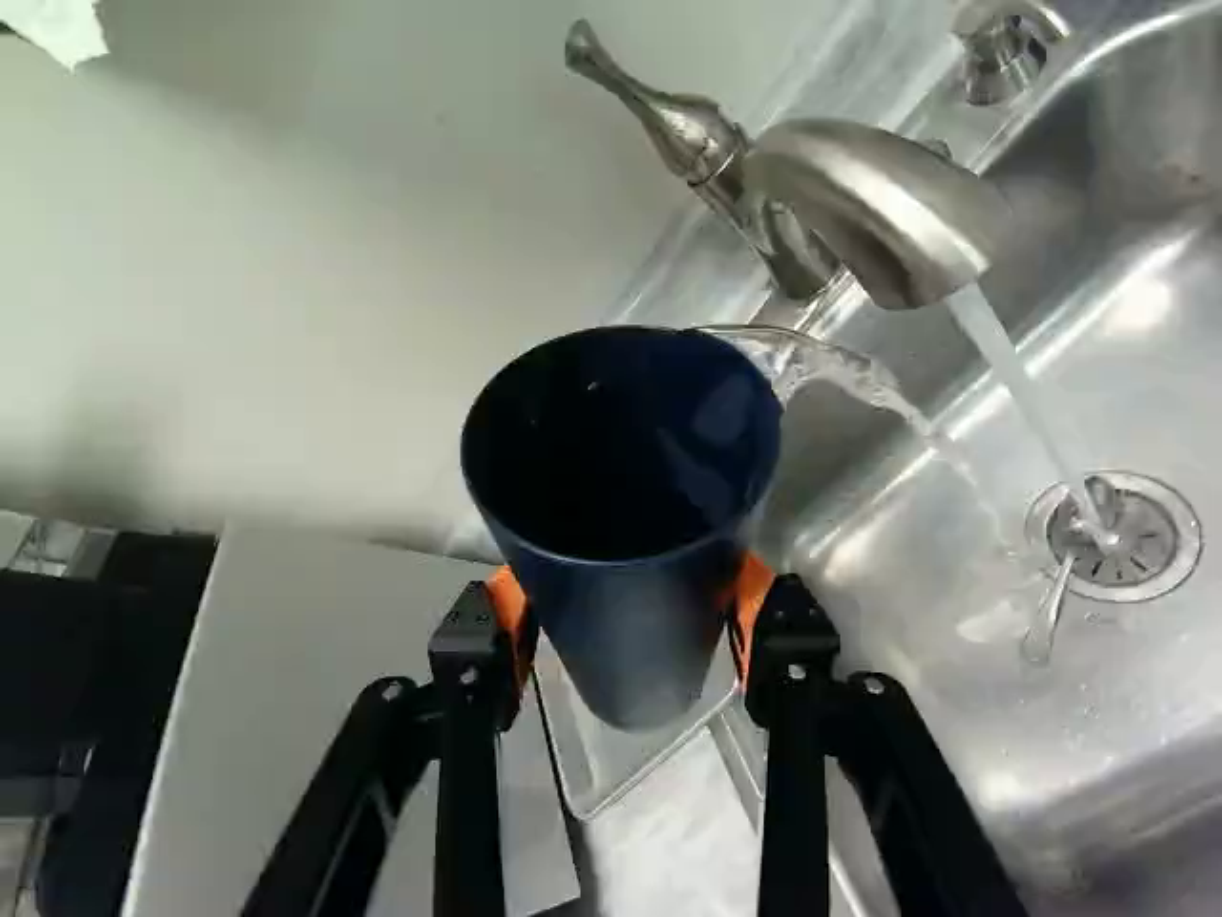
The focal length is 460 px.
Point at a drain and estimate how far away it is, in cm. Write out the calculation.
Location: (1152, 558)
Edge pixels: (1115, 472), (1115, 600)
Size in pixels = 600 − 472 = 128 px
Actual size ≈ 10.9 cm
Distance = focal length × actual size / size in pixels = 460 × 10.9 / 128 = 39.2 cm
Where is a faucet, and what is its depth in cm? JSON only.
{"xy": [825, 195], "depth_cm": 17.8}
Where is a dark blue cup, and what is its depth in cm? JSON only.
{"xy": [621, 447], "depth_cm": 15.6}
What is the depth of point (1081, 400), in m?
0.411
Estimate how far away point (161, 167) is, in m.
0.294
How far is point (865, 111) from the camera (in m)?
0.400
